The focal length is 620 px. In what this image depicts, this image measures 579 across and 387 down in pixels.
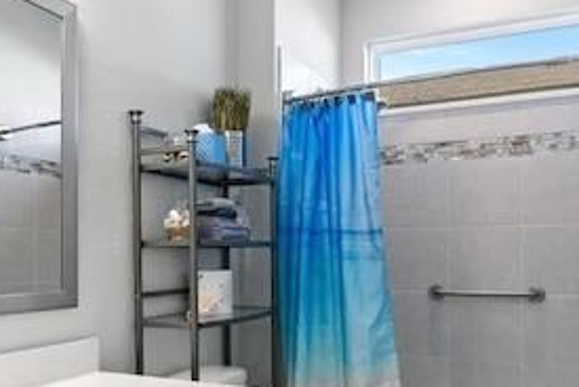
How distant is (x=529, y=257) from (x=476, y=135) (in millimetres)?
622

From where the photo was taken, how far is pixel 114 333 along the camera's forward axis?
1.86 metres

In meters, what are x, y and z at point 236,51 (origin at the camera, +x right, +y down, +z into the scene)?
(-0.24, -0.59, 2.74)

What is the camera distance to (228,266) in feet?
8.23

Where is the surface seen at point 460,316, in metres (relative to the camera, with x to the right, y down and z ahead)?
(0.81, 0.60, 3.00)

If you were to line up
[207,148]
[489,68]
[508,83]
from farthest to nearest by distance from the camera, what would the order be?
[508,83] → [489,68] → [207,148]

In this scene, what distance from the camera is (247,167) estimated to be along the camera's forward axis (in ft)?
8.18

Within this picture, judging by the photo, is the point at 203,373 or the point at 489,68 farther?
the point at 489,68

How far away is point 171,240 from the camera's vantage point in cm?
200

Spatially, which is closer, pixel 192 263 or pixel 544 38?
pixel 192 263

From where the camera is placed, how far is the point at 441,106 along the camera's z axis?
315 centimetres

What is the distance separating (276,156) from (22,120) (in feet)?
4.02

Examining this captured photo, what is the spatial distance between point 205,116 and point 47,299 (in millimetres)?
1102

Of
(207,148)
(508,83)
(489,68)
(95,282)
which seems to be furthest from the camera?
(508,83)

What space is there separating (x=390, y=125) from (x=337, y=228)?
971 millimetres

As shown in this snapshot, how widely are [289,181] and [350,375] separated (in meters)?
0.81

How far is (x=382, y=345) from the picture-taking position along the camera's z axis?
2.40m

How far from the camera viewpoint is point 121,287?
1.91m

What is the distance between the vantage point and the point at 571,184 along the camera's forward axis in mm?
2880

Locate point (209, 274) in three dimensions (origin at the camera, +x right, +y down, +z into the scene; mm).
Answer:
(-285, 289, 2133)

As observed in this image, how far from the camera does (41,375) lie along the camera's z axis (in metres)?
1.53

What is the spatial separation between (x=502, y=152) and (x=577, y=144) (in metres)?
0.31

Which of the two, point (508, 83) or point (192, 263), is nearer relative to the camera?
point (192, 263)
